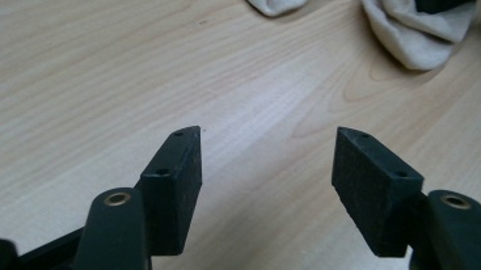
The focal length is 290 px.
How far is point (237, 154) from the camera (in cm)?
15.4
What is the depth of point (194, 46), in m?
0.192
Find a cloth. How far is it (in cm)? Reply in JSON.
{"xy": [417, 36], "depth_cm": 20.5}
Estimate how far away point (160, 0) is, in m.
0.213
